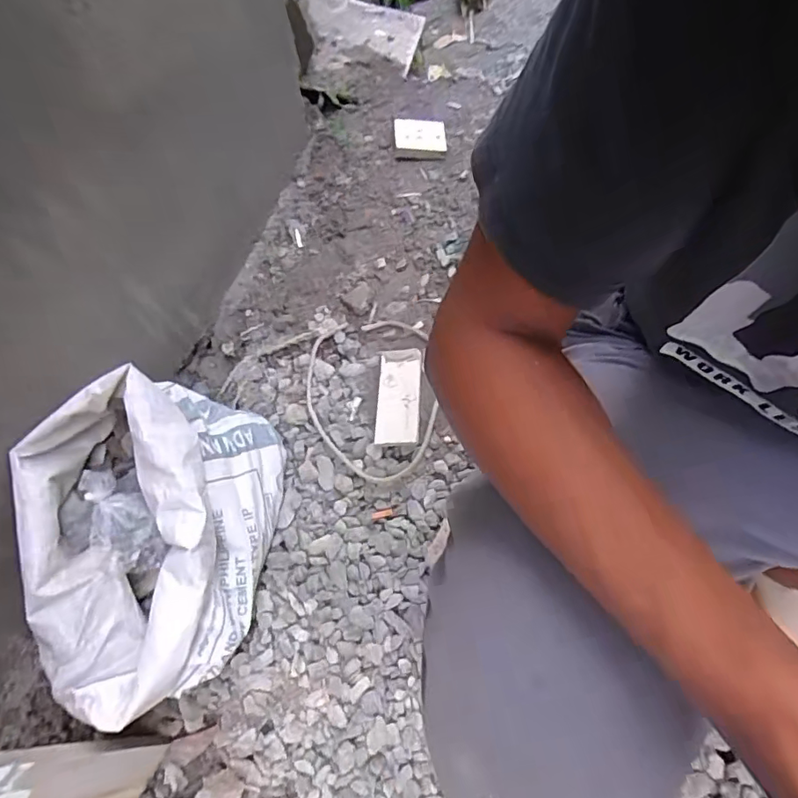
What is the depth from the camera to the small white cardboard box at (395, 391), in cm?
74.1
